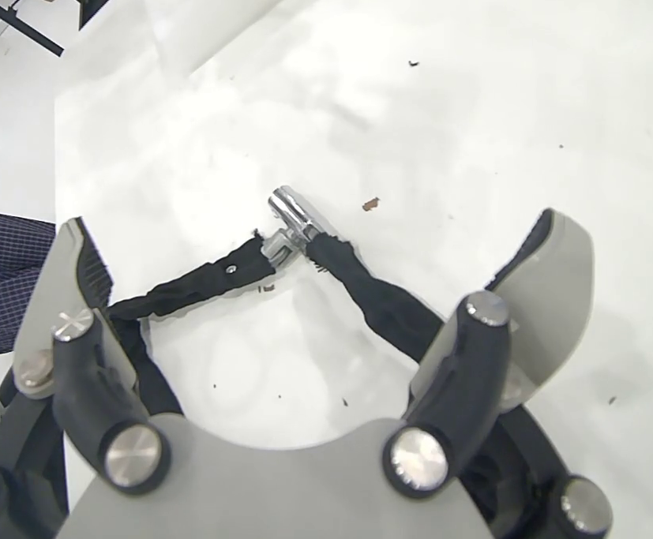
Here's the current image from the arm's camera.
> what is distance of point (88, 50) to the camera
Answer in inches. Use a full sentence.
Point (88, 50) has a depth from the camera of 16.4 inches.
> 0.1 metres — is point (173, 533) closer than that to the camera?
yes
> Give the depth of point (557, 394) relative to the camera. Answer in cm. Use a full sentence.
Seen from the camera, point (557, 394) lies at a depth of 17.1 centimetres.
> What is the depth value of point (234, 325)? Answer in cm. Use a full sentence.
From the viewpoint of this photo, point (234, 325) is 24.5 centimetres away.
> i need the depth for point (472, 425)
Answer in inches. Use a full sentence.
Point (472, 425) appears at a camera distance of 2.7 inches.
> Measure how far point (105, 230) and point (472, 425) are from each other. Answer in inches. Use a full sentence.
Taking depth into account, point (105, 230) and point (472, 425) are 13.5 inches apart.
